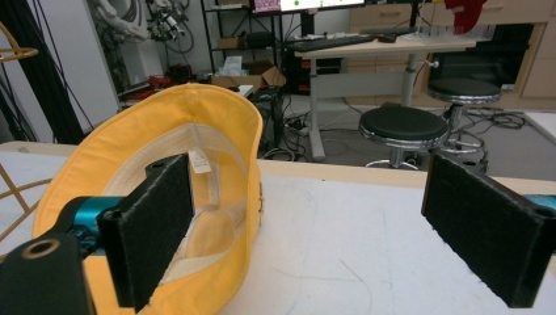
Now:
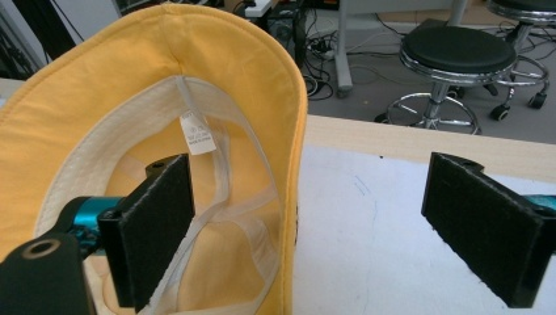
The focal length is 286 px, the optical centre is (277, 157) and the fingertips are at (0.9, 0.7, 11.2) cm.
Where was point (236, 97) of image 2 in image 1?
[226, 132]
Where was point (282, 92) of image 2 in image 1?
[251, 124]
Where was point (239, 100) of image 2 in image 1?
[227, 134]
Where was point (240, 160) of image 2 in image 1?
[227, 181]
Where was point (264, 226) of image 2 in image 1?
[242, 215]
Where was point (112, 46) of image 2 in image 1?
[153, 106]
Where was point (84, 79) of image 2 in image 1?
[134, 124]
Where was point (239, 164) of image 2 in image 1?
[226, 184]
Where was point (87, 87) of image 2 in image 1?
[135, 128]
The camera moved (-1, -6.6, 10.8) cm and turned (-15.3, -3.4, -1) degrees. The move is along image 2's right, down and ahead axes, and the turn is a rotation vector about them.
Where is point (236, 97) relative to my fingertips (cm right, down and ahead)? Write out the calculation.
Match in image 1: (226, 132)
Lens distortion: small
Without the rotation = (226, 132) rotated by (15.3, 3.4, 1) degrees = (242, 51)
Shift in y = 51 - 97 = -46 px
Pixels from centre = 51 - 157 = -106 px
Depth = (focal length · move down - pixels from centre · move ahead) / shift = (286 · (-6.6) - (-106) · 10.8) / (-46) = (-1887.6 - (-1144.8)) / (-46) = -742.8 / (-46) = 16.1 cm
Right of the camera = (x - centre x) · depth / focal length = (236 - 277) · 16.1 / 286 = -2.3 cm
Down from the camera = (y - centre y) · depth / focal length = (97 - 157) · 16.1 / 286 = -3.4 cm
Offset = (right, down, depth) - fingertips = (-2.3, -3.4, 16.1) - (0.9, 0.7, 11.2) = (-3.2, -4.1, 4.9) cm
Between the fingers? no
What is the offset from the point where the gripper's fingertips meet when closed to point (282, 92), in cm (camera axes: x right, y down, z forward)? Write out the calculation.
Match in image 1: (251, 124)
Lens distortion: small
Without the rotation = (251, 124) rotated by (15.3, 3.4, 1) degrees = (268, 42)
Shift in y = 42 - 92 = -50 px
Pixels from centre = 42 - 157 = -115 px
Depth = (focal length · move down - pixels from centre · move ahead) / shift = (286 · (-6.6) - (-115) · 10.8) / (-50) = (-1887.6 - (-1242)) / (-50) = -645.6 / (-50) = 12.9 cm
Right of the camera = (x - centre x) · depth / focal length = (282 - 277) · 12.9 / 286 = 0.2 cm
Down from the camera = (y - centre y) · depth / focal length = (92 - 157) · 12.9 / 286 = -2.9 cm
Offset = (right, down, depth) - fingertips = (0.2, -2.9, 12.9) - (0.9, 0.7, 11.2) = (-0.7, -3.6, 1.7) cm
Between the fingers? no
